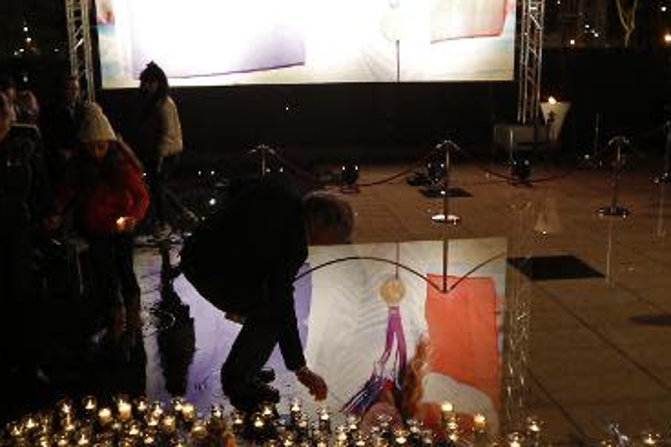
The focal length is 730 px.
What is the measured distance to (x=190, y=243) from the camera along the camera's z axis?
12.8 feet

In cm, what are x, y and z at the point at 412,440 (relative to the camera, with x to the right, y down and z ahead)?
(42, 117, 394)

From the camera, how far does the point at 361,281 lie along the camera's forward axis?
6904 mm

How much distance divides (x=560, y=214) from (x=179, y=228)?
16.4 ft

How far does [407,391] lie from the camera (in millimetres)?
4627

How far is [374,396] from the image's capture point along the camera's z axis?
15.0 feet

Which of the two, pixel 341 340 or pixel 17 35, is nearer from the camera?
pixel 341 340

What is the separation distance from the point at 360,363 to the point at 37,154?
2.58 metres

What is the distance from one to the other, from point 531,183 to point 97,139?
26.7ft

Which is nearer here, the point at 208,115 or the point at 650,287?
the point at 650,287

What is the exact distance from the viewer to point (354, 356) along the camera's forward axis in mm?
5177

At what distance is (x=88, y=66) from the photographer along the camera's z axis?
12140mm

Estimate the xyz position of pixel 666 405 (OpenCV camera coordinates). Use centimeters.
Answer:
(198, 109, 438)

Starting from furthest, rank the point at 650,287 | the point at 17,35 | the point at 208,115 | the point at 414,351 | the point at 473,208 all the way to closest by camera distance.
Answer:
the point at 17,35, the point at 208,115, the point at 473,208, the point at 650,287, the point at 414,351

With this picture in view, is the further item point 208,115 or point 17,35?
point 17,35

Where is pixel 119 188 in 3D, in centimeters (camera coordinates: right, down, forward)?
(-156, -25, 521)

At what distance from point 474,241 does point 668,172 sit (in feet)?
19.2

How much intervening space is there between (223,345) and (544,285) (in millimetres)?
3033

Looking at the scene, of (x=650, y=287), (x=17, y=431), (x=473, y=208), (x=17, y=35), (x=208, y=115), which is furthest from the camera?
(x=17, y=35)

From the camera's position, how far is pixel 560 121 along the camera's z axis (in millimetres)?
14430

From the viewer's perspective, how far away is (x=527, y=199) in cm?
1067

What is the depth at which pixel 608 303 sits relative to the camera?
6.20 meters

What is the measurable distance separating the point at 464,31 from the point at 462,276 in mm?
7322
